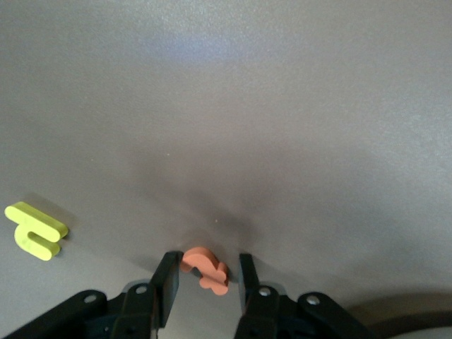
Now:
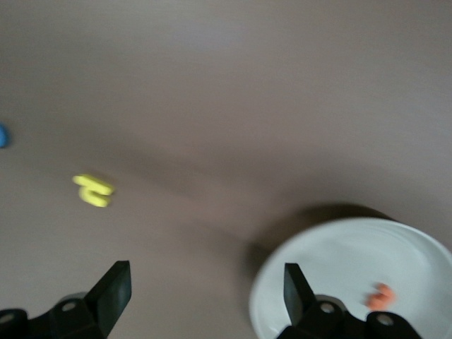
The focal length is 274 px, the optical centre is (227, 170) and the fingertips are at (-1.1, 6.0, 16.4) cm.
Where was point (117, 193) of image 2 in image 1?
[73, 237]
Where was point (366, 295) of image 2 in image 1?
out of view
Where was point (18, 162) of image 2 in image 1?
out of view
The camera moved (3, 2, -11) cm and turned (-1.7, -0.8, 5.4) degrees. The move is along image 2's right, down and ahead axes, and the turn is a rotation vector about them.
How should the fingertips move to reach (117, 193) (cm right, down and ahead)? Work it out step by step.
In image 1: (73, 237)
Lens distortion: small
Corrected for the turn = (73, 237) rotated by (1.7, 0.8, -5.4) degrees = (86, 242)
Parallax in y = 242 - 193 = 49 px
Pixels from centre = 242 - 170 = 72 px
Depth = (focal length * move down - pixels from centre * move ahead) / parallax = (274 * 2 - 72 * (-11)) / 49 = (548 - (-792)) / 49 = 1340 / 49 = 27.3 cm
Right of the camera = (x - centre x) * depth / focal length = (117 - 227) * 27.3 / 274 = -11.0 cm
Down from the camera = (y - centre y) * depth / focal length = (193 - 170) * 27.3 / 274 = 2.3 cm
From the fingertips = (right, down, depth) - fingertips = (-11.0, 2.3, 27.3) - (-1.1, 6.0, 16.4) = (-9.9, -3.7, 10.9) cm
Would the fingertips close on that exact spot? no
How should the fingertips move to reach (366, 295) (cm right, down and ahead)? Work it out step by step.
In image 1: out of view, so can't triangulate
Depth: about 28.1 cm
Right of the camera: about 14.4 cm
Down from the camera: about 13.0 cm
From the fingertips = (right, down, depth) - fingertips = (14.4, 13.0, 28.1) - (-1.1, 6.0, 16.4) = (15.5, 7.0, 11.7) cm
Would the fingertips close on that exact spot? no
